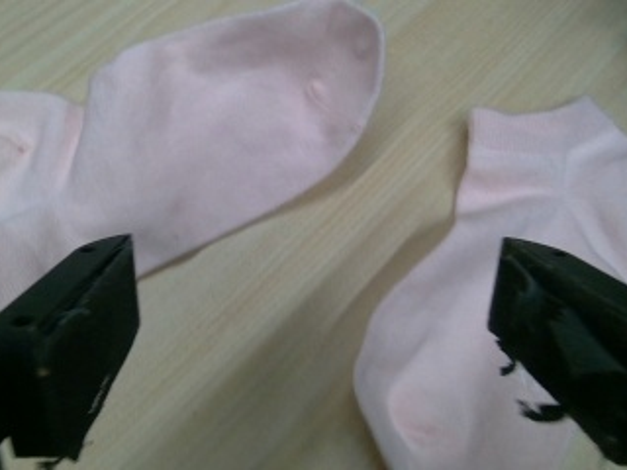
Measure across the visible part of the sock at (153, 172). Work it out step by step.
Actual size ≈ 7.9 cm
Edge pixels: (117, 57), (180, 255)
Apparent size = √((180 − 117)² + (255 − 57)²) = 208 px
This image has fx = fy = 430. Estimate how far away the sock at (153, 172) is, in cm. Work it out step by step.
Depth = focal length × actual size / apparent size = 430 × 7.9 / 208 = 16.3 cm
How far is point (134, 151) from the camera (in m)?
0.169
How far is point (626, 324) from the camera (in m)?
0.064
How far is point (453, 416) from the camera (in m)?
0.150
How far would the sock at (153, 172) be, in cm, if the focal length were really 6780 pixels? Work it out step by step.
Depth = focal length × actual size / apparent size = 6780 × 7.9 / 208 = 257.5 cm
